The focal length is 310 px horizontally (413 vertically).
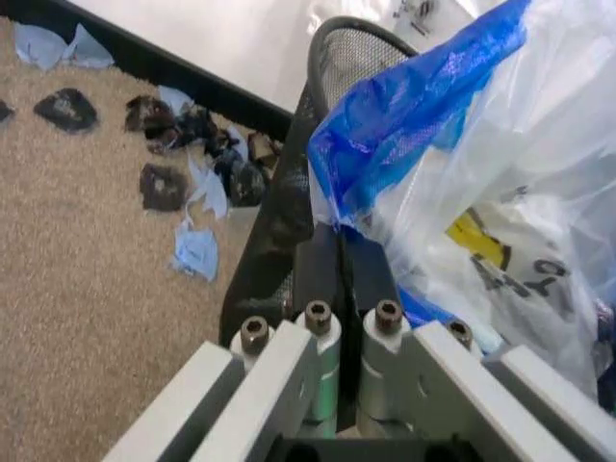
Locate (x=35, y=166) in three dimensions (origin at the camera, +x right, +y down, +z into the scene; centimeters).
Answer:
(-31.2, -5.8, 35.3)

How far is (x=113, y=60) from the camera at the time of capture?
1.503ft

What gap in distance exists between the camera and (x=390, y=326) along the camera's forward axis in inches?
3.23

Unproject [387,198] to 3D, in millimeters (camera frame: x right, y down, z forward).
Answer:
(32, -11, 125)

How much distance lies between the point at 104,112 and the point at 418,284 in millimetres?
462

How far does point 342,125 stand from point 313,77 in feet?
0.295

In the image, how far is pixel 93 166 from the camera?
387mm

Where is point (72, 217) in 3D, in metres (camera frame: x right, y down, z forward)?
(-0.266, -0.015, 0.350)

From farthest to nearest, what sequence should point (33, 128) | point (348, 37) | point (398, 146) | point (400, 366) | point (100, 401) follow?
point (33, 128)
point (100, 401)
point (348, 37)
point (398, 146)
point (400, 366)

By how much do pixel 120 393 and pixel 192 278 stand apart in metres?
0.119

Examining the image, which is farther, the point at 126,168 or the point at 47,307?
the point at 126,168

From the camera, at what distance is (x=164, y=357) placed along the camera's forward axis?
333 mm

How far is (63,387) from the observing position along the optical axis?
28.2cm

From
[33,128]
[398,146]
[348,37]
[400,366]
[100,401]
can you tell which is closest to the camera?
[400,366]

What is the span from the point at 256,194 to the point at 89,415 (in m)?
0.285

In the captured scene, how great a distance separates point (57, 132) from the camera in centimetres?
38.2

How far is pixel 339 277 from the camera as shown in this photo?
0.101 metres

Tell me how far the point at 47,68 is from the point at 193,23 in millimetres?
198

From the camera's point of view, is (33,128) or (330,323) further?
(33,128)

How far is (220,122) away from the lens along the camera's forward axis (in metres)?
0.526

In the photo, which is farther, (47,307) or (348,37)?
(47,307)

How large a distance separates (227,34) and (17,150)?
0.282 m

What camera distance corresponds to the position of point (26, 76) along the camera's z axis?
395 millimetres
